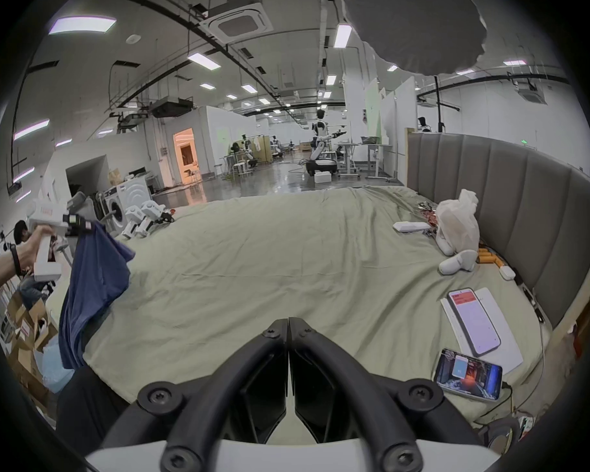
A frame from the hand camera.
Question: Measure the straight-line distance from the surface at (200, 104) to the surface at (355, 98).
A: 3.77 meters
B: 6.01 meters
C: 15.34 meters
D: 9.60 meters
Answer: B

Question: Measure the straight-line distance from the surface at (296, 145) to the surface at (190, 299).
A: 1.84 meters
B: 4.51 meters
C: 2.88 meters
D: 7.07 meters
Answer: D

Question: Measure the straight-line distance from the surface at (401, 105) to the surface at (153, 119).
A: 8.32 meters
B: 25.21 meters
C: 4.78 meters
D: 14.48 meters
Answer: A

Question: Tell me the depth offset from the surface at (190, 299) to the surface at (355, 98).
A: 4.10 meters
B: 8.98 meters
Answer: A

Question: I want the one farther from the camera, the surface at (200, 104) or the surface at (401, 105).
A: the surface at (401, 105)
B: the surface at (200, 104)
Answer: B

